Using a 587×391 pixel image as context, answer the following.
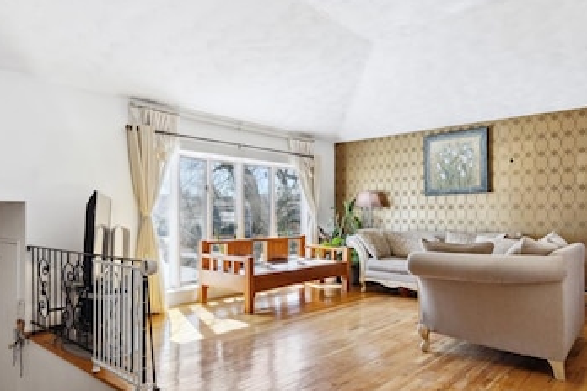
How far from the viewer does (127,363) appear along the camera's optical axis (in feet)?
9.64

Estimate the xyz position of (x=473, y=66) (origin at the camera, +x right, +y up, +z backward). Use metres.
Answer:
(2.10, 1.50, -5.35)

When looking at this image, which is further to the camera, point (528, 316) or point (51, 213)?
point (51, 213)

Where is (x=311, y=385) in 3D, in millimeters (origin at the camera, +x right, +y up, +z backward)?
(114, -1298, -2935)

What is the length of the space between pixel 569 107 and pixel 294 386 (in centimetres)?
504

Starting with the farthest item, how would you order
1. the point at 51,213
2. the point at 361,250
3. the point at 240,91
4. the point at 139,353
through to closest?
1. the point at 361,250
2. the point at 240,91
3. the point at 51,213
4. the point at 139,353

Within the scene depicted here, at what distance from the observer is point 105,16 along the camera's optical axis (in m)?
3.78

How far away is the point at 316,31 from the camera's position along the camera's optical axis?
478 cm

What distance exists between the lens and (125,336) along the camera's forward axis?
9.68ft

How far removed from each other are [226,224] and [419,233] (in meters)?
2.89

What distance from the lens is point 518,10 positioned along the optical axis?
4.34 m

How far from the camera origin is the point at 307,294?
6.18 metres

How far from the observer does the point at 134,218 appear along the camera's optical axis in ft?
16.2

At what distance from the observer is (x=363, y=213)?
25.2ft

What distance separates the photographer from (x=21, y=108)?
163 inches

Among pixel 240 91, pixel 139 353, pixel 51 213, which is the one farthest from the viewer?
pixel 240 91

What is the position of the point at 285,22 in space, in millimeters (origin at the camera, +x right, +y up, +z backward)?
(-90, 1725, -4507)

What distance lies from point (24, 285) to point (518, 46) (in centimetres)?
559

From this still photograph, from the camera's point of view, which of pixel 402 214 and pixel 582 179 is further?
pixel 402 214

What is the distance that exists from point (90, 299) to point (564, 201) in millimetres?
5647

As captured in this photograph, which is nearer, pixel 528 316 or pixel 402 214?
pixel 528 316

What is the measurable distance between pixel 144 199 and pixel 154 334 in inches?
62.8

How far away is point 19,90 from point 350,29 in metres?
3.44
